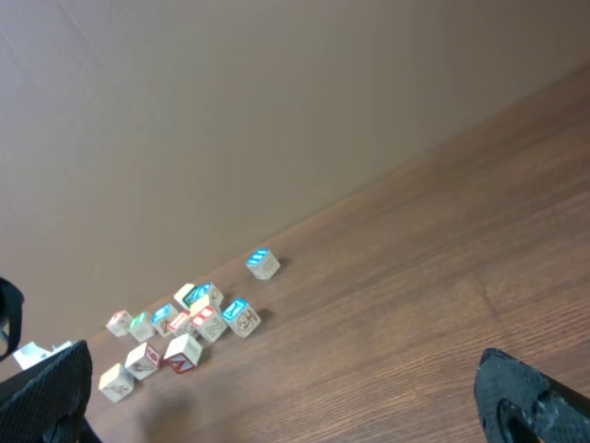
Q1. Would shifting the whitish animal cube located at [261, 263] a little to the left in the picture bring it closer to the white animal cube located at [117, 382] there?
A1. Yes

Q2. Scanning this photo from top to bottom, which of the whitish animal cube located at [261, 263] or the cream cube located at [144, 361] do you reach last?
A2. The cream cube

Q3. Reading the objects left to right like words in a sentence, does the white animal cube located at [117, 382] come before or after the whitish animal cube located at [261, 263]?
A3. Before

